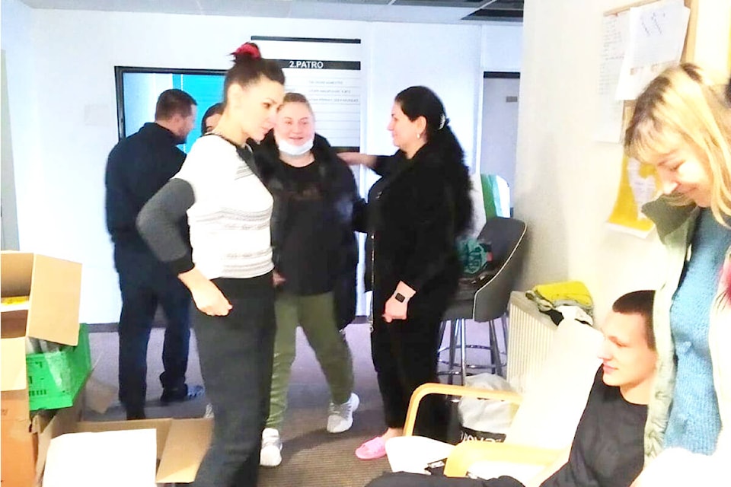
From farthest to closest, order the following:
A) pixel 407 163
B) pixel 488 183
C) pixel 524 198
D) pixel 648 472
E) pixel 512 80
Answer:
pixel 512 80, pixel 488 183, pixel 524 198, pixel 407 163, pixel 648 472

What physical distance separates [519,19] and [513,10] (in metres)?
0.35

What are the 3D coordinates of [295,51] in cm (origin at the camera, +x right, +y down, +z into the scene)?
(-47, -127, 445)

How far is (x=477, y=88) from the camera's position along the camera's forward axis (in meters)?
4.71

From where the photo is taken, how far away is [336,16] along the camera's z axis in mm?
4355

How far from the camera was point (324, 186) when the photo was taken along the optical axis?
2600 millimetres

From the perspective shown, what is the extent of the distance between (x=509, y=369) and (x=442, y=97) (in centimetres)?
252

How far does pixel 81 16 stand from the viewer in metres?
4.17

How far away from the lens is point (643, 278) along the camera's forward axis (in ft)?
6.61

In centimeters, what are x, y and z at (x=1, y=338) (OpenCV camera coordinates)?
(-120, 31, 221)

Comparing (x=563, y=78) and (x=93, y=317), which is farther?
(x=93, y=317)

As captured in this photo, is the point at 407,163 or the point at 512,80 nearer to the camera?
the point at 407,163

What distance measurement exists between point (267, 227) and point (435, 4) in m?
2.54

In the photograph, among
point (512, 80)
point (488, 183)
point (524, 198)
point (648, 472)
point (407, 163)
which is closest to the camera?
point (648, 472)

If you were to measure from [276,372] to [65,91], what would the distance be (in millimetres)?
2631

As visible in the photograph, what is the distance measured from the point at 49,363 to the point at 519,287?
1.86 metres

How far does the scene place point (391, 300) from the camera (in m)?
2.40

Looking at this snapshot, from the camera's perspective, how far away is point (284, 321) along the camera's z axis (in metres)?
2.65

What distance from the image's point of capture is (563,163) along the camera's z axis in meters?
2.51

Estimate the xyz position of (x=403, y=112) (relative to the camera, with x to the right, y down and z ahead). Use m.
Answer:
(0.13, -0.46, 2.38)

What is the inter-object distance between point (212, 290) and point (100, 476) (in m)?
0.88

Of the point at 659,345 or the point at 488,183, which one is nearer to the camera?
the point at 659,345

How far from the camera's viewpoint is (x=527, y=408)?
209cm
